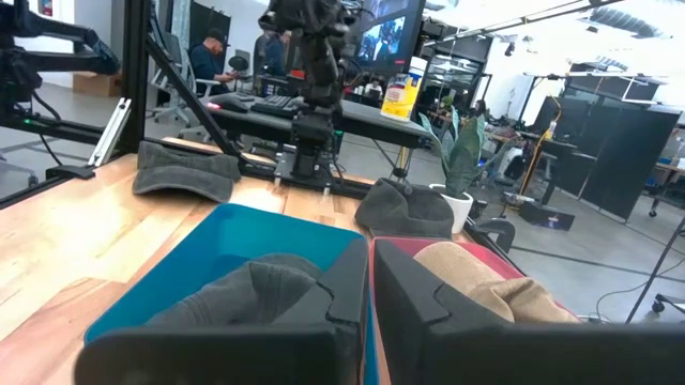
Pixel (x=408, y=51) is at a depth of 0.99 meters.
Pixel (x=516, y=47) sits 4.64 meters from the camera.
Between pixel (x=408, y=51) and pixel (x=396, y=114), the distance is 0.26 meters.
